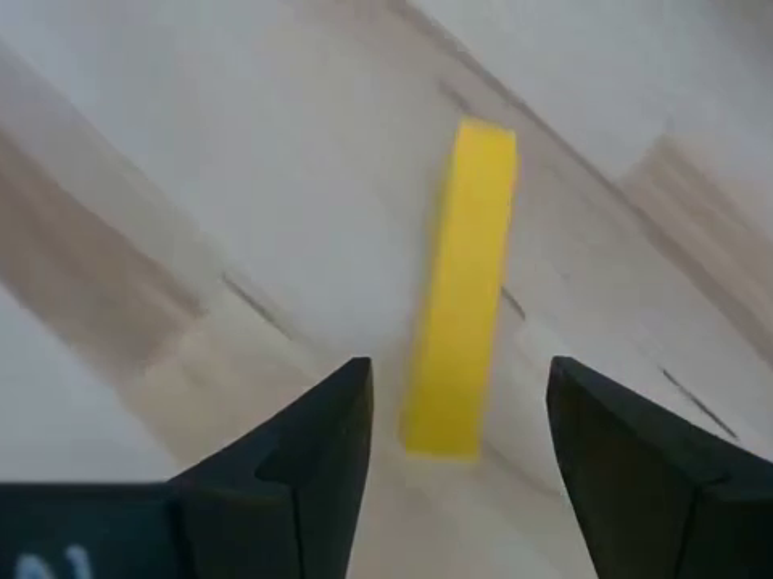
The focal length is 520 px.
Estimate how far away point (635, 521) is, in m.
0.072
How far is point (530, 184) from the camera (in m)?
0.142
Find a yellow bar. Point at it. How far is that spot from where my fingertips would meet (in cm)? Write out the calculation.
Where the fingertips would meet: pixel (464, 380), depth ≈ 10.9 cm
Yellow bar: pixel (464, 290), depth ≈ 11.0 cm
Forward = object depth − fingertip depth = 11.0 − 10.9 = 0.1 cm
Right of the fingertips ≈ 0.0 cm
Down from the fingertips ≈ -1.9 cm
Distance = √(forward² + right² + down²) = √(0.1² + 0.0² + (-1.9)²) = 1.9 cm
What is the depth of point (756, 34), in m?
0.156
